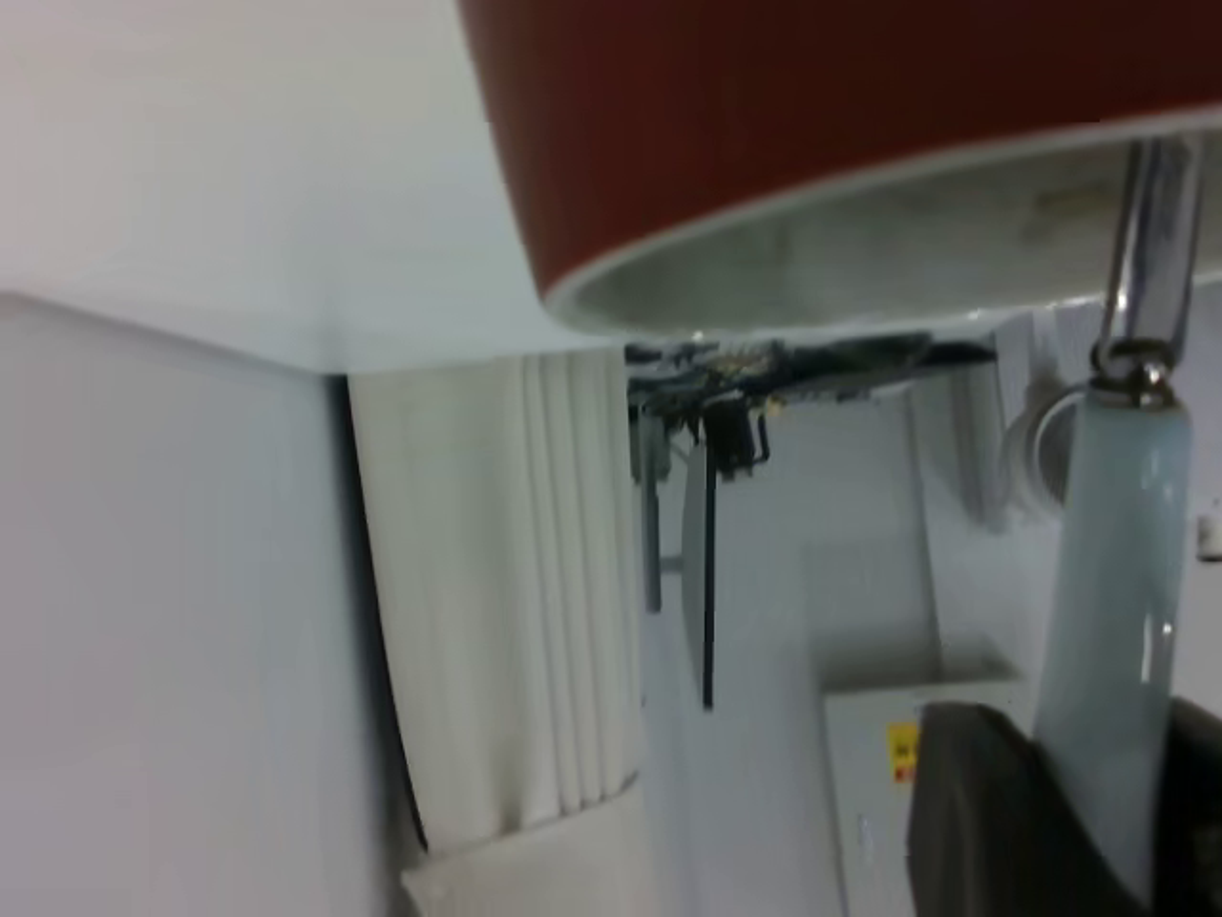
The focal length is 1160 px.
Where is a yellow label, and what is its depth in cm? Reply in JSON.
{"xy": [902, 734], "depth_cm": 243.5}
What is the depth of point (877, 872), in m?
2.436
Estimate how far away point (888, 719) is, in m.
2.442
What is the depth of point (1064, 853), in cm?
9.4
